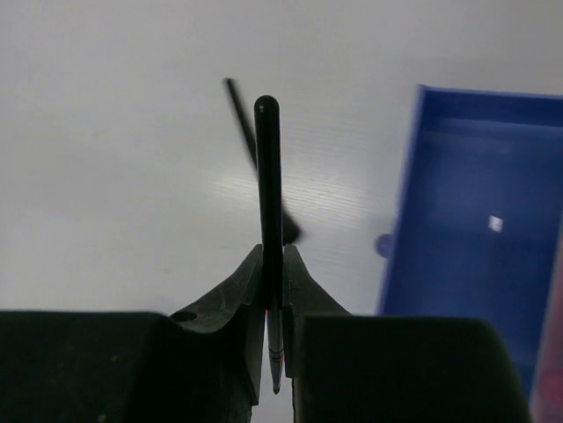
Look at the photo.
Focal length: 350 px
**Question:** What's the 3D distance the spot at pixel (325, 67) to the spot at pixel (249, 291)?
**Answer:** Around 26.7 cm.

**Question:** What's the 3D distance the spot at pixel (309, 61) to the spot at pixel (176, 202)?
**Answer:** Around 19.6 cm.

**Question:** What's the 3D distance the spot at pixel (514, 186) to the spot at pixel (404, 67)?
**Answer:** Around 13.0 cm.

**Question:** Can you see whether the spot at pixel (290, 218) or the spot at pixel (514, 186) is farther from the camera?
**Answer:** It's the spot at pixel (290, 218).

**Question:** I need to know which of the spot at pixel (176, 202) and the spot at pixel (404, 67) is farther from the camera.
**Answer:** The spot at pixel (176, 202) is farther.

